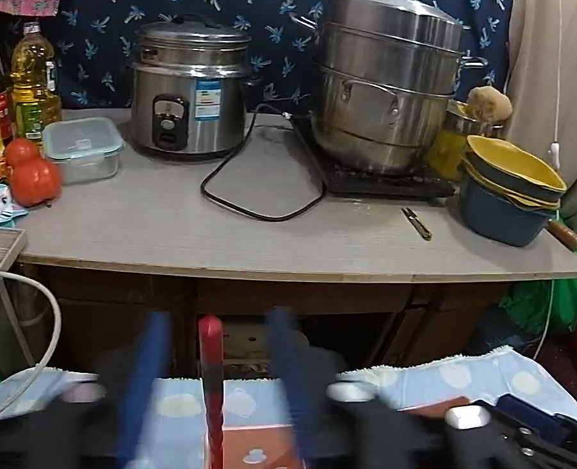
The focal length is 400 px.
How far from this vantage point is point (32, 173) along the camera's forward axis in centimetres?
53.3

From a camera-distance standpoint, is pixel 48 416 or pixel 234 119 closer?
pixel 48 416

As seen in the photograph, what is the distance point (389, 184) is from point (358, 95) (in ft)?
0.590

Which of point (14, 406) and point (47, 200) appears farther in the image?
point (47, 200)

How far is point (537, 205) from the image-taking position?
61.6 cm

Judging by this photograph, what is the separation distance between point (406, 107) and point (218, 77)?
0.346 m

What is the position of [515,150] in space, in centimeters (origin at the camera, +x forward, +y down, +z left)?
(77.1, -17.6, -52.3)

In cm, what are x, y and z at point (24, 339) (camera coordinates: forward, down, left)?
(54.3, 18.9, 44.0)

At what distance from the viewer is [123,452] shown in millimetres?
63

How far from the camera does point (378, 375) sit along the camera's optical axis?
0.453m

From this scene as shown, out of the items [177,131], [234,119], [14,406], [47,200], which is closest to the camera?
[14,406]

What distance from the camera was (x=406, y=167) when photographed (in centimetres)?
74.9

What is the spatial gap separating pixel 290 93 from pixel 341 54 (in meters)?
0.414

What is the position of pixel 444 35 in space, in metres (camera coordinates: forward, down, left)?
(0.594, -0.339, -0.290)

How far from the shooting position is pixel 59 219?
0.538 m

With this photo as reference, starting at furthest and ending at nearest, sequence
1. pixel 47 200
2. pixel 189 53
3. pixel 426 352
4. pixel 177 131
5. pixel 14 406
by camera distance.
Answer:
pixel 426 352 > pixel 177 131 > pixel 189 53 > pixel 47 200 > pixel 14 406

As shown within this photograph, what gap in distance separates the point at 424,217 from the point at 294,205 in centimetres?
26.0

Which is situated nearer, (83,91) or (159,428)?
(159,428)

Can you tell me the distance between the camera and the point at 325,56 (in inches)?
26.63

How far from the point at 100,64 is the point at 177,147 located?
0.439 metres

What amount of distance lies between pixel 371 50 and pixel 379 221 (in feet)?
0.969

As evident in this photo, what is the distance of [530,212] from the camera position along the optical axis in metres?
0.635

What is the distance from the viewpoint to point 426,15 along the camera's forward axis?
0.559 metres
